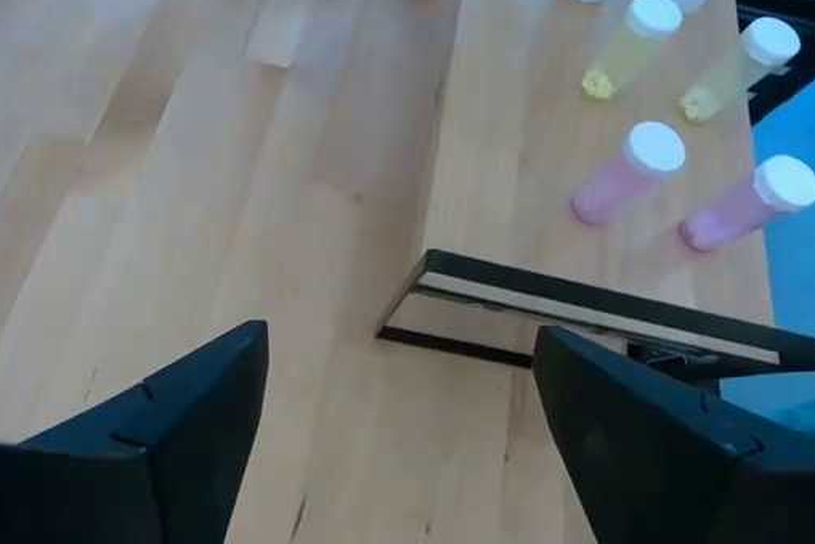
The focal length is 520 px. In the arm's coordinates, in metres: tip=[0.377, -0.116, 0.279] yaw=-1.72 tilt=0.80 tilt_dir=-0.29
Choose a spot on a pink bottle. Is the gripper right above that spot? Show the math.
Pink bottle: at (648, 161)
Going straight down, the gripper lands at: (316, 459)
Offset right in the image ≈ 0.134 m
Offset up in the image ≈ 0.111 m
Image right, in the arm's axes = (cos(yaw), sin(yaw)) = (cos(-1.72), sin(-1.72)) = (-0.149, -0.989)
Image up, in the arm's axes = (-sin(yaw), cos(yaw)) = (0.989, -0.149)
Move = offset right × image right + offset up × image up = 0.134 × (-0.149, -0.989) + 0.111 × (0.989, -0.149) = (0.090, -0.149) m
Goal = tip + move = (0.377, -0.116) + (0.090, -0.149) = (0.467, -0.265) m
Length of the move = √(0.090² + (-0.149)²) = 0.174 m
Lined up (within 0.02 m)? 0.174 ≥ 0.02, so no
